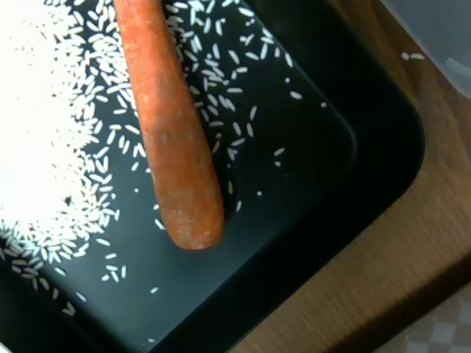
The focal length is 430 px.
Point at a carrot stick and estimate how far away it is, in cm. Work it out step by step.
Pixel: (179, 159)
Endpoints: (140, 127), (196, 113)
Apparent size = sqrt((196 - 140)^2 + (127 - 113)^2) = 58 px
True size ≈ 2.5 cm
Depth = focal length * true size / apparent size = 430 * 2.5 / 58 = 18.5 cm
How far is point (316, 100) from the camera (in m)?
0.200
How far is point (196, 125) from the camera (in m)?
0.182
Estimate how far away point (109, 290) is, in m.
0.214
